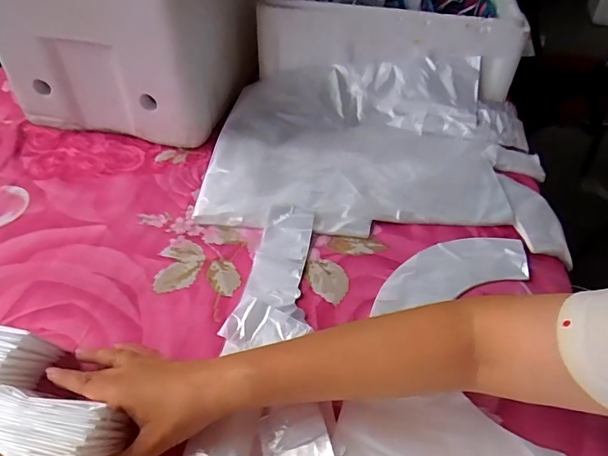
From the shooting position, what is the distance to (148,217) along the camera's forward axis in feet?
1.832

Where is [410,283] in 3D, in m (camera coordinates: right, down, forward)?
(0.116, 0.062, 0.487)

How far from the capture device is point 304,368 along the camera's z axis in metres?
0.335

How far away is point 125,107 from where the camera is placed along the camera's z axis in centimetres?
63.4

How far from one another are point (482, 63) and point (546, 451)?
54.9 centimetres

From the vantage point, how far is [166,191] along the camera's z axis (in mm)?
592

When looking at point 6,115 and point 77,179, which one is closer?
point 77,179

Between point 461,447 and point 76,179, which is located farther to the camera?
point 76,179

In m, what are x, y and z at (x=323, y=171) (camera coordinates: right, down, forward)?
(0.026, -0.074, 0.600)

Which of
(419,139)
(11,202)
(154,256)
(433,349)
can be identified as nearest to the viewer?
(433,349)

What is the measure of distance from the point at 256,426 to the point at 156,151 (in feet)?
1.422

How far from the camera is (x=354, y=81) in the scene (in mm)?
696

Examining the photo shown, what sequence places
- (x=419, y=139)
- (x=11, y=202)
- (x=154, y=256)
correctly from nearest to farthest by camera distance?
(x=154, y=256) < (x=11, y=202) < (x=419, y=139)

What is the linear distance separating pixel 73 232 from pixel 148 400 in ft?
0.919

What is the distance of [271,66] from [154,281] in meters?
0.421

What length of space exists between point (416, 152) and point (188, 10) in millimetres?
357

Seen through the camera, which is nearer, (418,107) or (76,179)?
(76,179)

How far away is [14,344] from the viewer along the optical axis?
361mm

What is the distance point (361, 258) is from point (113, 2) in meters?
0.414

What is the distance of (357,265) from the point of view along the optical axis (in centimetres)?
51.3

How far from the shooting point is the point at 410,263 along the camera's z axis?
0.508m

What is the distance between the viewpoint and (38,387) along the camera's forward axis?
38.4 cm

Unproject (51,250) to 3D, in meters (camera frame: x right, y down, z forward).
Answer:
(-0.286, 0.027, 0.510)
